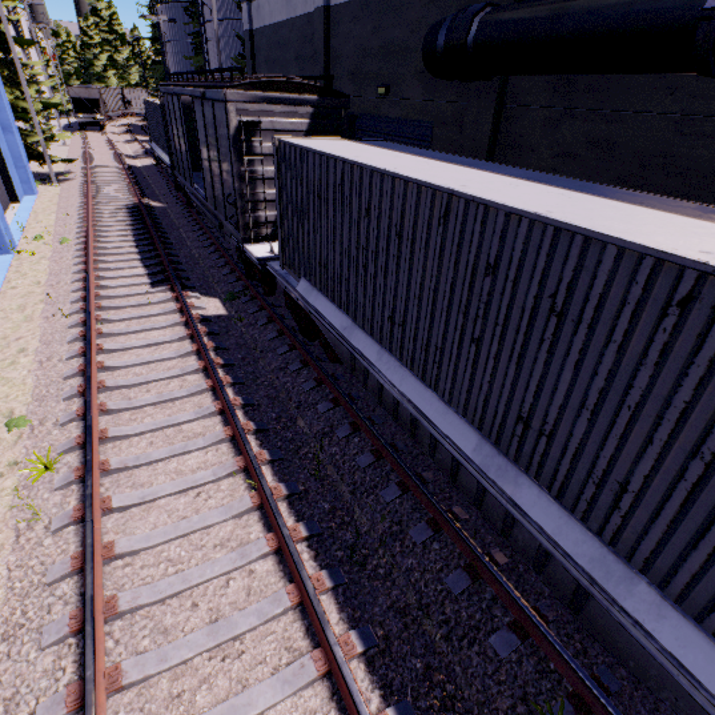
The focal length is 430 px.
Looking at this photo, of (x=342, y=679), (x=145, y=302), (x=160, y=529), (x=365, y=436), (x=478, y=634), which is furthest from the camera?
(x=145, y=302)

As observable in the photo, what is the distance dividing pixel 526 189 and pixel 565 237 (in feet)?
5.16

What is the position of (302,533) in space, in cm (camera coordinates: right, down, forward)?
(-69, 227, 545)

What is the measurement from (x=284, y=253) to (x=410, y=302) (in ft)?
16.1

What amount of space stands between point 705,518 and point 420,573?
3279 millimetres

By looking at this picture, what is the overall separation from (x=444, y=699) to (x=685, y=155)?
8.10m

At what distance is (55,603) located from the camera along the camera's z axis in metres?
4.75

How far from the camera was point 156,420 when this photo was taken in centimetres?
737

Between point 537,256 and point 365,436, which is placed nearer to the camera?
point 537,256

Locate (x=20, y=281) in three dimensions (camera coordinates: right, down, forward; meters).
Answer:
(-9.63, -2.15, 12.68)

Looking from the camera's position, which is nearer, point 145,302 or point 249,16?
point 145,302

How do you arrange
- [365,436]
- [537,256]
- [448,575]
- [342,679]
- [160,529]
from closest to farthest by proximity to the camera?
[537,256] → [342,679] → [448,575] → [160,529] → [365,436]

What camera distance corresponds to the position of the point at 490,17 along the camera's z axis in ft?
24.5

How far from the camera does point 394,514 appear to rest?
5.93m

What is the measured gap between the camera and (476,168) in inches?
241

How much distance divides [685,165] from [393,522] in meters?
6.97

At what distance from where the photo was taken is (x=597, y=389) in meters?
3.35

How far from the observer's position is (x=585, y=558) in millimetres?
3601

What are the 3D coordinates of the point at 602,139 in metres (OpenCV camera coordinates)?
(4.38, -3.89, 7.54)

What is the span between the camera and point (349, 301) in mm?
7196

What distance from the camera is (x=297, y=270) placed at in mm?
9064

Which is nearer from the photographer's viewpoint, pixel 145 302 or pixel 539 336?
pixel 539 336

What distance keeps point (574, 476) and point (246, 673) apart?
372 cm
